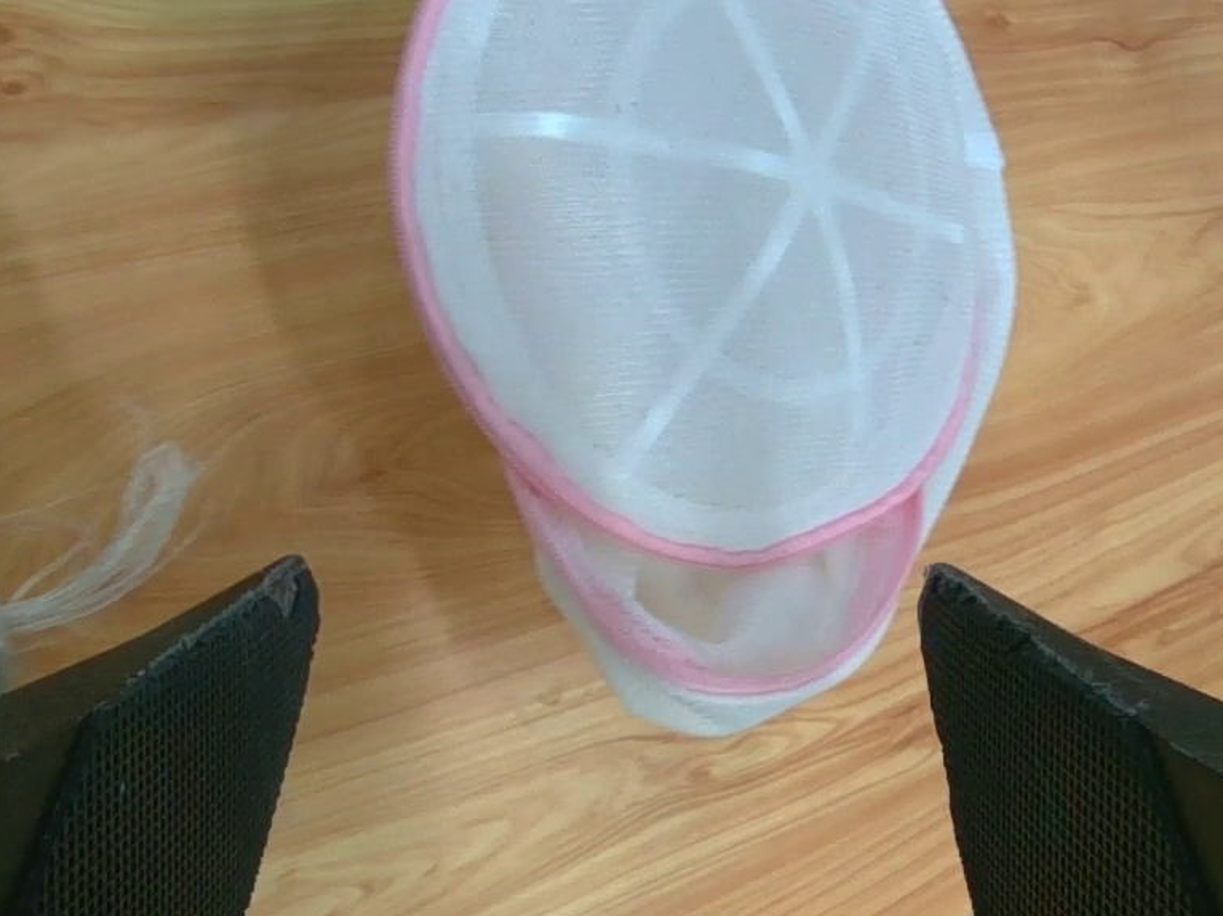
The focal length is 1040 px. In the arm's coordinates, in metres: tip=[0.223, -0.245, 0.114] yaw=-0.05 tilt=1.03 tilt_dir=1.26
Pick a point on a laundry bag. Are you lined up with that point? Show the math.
Laundry bag: pixel (702, 162)
Going straight down, the gripper lands at: (441, 577)
Error right in the picture ≈ 0.031 m
Error up in the picture ≈ 0.081 m
Picture right, in the arm's axes = (cos(yaw), sin(yaw)) = (cos(-0.05), sin(-0.05)) = (0.999, -0.050)
Picture up, in the arm's axes = (-sin(yaw), cos(yaw)) = (0.050, 0.999)
Move = error right × picture right + error up × picture up = 0.031 × (0.999, -0.050) + 0.081 × (0.050, 0.999) = (0.035, 0.079) m
New position = tip + move = (0.223, -0.245) + (0.035, 0.079) = (0.258, -0.166) m
Distance to move = √(0.035² + 0.079²) = 0.086 m
Lined up (within 0.02 m)? 0.086 ≥ 0.02, so no
